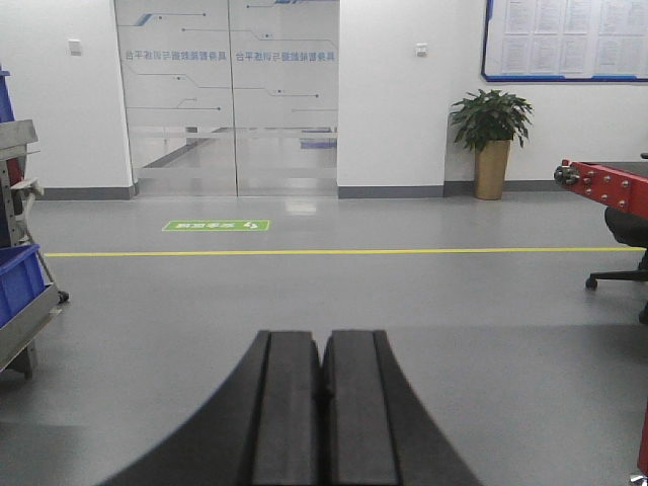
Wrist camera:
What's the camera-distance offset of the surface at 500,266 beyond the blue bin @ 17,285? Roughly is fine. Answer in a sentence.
It's 1.2 meters farther away.
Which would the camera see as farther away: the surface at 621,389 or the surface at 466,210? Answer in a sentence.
The surface at 466,210 is further.
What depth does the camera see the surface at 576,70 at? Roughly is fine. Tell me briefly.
Close to 4.3 meters.
